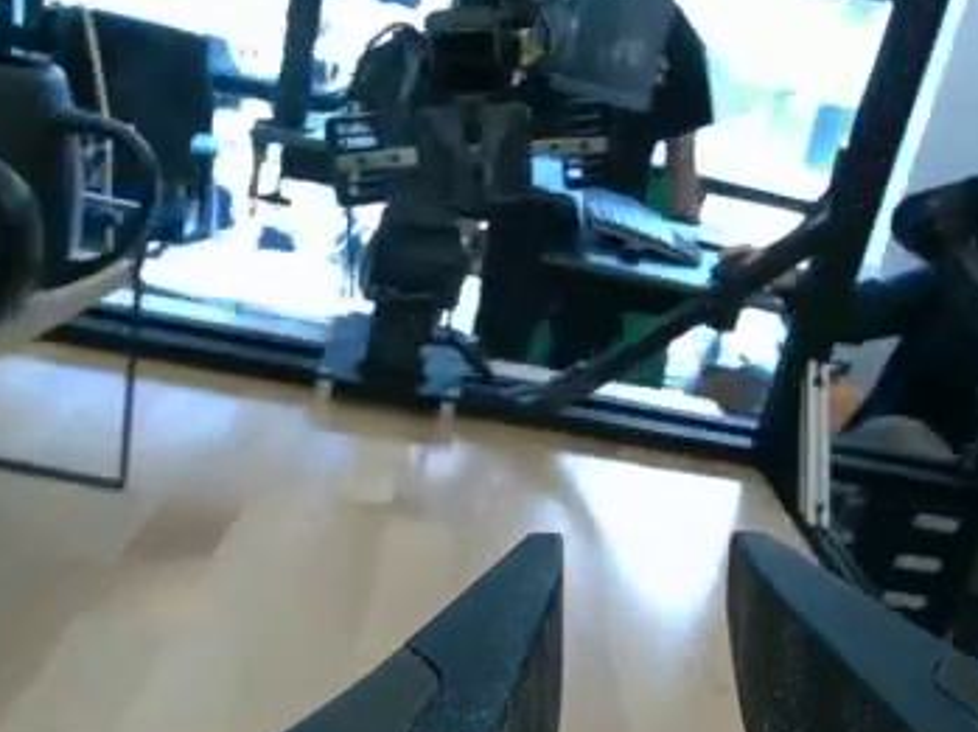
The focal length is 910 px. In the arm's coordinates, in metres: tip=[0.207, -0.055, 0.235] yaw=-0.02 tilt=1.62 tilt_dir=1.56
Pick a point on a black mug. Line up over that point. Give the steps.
Black mug: at (9, 113)
Where the gripper would land: below the image
Gap right in the image ≈ -0.239 m
Gap up in the image ≈ 0.283 m
Image right, in the arm's axes = (cos(yaw), sin(yaw)) = (cos(-0.02), sin(-0.02)) = (1.000, -0.020)
Image up, in the arm's axes = (-sin(yaw), cos(yaw)) = (0.020, 1.000)
Move = gap right × image right + gap up × image up = -0.239 × (1.000, -0.020) + 0.283 × (0.020, 1.000) = (-0.233, 0.288) m
New position = tip + move = (0.207, -0.055) + (-0.233, 0.288) = (-0.026, 0.233) m
Distance to move = √((-0.233)² + 0.288²) = 0.370 m
Lined up already (within 0.02 m)? 0.370 ≥ 0.02, so no
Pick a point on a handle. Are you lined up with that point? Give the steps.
Handle: at (79, 122)
Where the gripper would land: below the image
Gap right in the image ≈ -0.224 m
Gap up in the image ≈ 0.311 m
Image right, in the arm's axes = (cos(yaw), sin(yaw)) = (cos(-0.02), sin(-0.02)) = (1.000, -0.020)
Image up, in the arm's axes = (-sin(yaw), cos(yaw)) = (0.020, 1.000)
Move = gap right × image right + gap up × image up = -0.224 × (1.000, -0.020) + 0.311 × (0.020, 1.000) = (-0.218, 0.315) m
New position = tip + move = (0.207, -0.055) + (-0.218, 0.315) = (-0.011, 0.260) m
Distance to move = √((-0.218)² + 0.315²) = 0.383 m
Lined up (within 0.02 m)? 0.383 ≥ 0.02, so no
